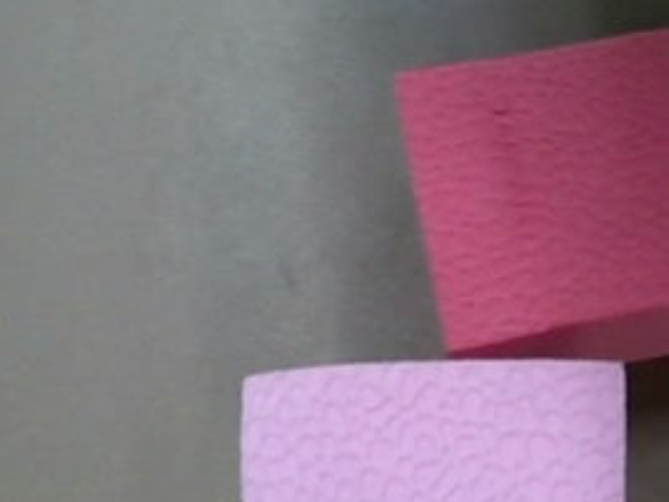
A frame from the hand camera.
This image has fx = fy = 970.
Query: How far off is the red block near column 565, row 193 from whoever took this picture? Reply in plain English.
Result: About 18.5 centimeters from the camera.
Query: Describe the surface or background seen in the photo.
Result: It is a plain, smooth grey surface with some soft shading.
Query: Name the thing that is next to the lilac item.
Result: The pinkish-red block
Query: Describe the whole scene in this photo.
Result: Two textured, foam-like blocks are seen up close against a plain grey background. One is deep pinkish red and enters from the right, and the other is pale lilac and sits at the bottom. Both are cut off by the edges of the photo.
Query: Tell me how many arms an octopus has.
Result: An octopus has eight arms.
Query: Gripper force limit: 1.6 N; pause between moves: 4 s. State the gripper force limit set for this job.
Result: The gripper force limit is 1.6 N.
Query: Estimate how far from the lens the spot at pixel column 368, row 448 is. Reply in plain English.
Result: Close to 14.5 centimeters.
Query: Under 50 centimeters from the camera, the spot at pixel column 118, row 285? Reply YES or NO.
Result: YES
